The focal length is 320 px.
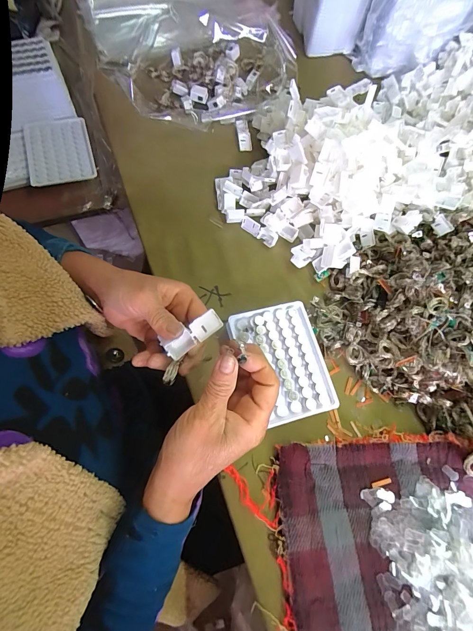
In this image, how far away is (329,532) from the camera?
31.3cm

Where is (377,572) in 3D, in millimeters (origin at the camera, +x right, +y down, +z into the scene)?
(134, 245, 303)

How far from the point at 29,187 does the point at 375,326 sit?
538mm

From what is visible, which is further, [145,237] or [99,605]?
[145,237]

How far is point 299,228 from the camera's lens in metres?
0.436

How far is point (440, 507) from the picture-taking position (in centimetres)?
32.1

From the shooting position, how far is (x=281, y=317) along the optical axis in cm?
37.9

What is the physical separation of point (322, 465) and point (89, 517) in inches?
8.77

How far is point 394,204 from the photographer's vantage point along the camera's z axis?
40.3 cm

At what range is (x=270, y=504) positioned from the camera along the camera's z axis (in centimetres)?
32.9

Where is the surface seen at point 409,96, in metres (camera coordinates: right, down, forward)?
(0.292, -0.371, 0.536)

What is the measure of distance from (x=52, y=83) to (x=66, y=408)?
50.0cm

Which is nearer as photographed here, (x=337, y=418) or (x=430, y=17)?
(x=337, y=418)

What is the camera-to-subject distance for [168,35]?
59.9 cm

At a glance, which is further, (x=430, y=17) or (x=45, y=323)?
(x=430, y=17)

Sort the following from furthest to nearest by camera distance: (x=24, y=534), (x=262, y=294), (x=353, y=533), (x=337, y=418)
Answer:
(x=262, y=294) → (x=337, y=418) → (x=353, y=533) → (x=24, y=534)

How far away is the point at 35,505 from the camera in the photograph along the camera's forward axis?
21.3cm

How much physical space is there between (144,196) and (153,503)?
384 mm

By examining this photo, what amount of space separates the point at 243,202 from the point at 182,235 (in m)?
0.101

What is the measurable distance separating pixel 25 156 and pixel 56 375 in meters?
0.397

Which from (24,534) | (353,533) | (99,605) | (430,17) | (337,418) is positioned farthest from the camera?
(430,17)

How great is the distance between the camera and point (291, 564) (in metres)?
0.305

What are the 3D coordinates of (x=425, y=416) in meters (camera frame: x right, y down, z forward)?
(0.222, 0.119, 0.373)
